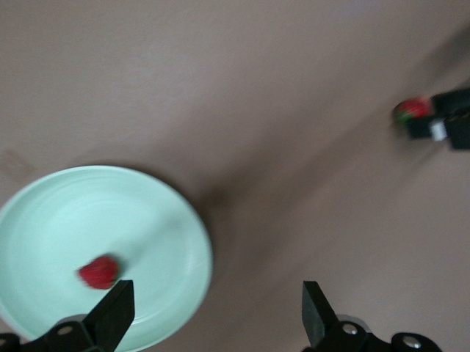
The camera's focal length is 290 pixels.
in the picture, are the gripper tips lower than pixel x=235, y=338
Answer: No
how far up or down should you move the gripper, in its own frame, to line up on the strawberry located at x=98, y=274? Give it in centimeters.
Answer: Down: 3.5 centimeters
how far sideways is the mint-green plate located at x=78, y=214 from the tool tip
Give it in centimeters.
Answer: Left: 14.0 centimeters
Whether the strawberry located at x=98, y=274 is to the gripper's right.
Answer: No
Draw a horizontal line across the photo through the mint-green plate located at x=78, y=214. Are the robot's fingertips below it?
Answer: Yes
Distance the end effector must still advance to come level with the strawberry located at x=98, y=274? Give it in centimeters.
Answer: About 9.6 centimeters
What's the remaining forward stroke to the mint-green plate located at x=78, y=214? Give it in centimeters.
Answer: About 10.6 centimeters
